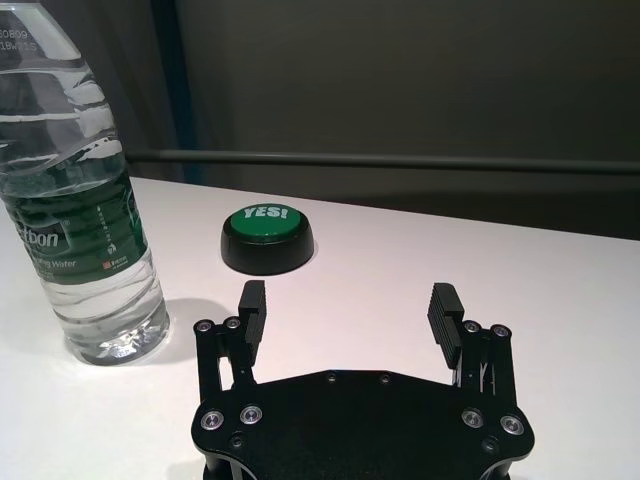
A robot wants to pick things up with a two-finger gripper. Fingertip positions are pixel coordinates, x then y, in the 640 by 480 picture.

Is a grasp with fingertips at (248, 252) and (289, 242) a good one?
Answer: No

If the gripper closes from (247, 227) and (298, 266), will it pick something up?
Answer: Yes

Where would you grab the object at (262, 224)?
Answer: [[219, 257], [315, 238]]

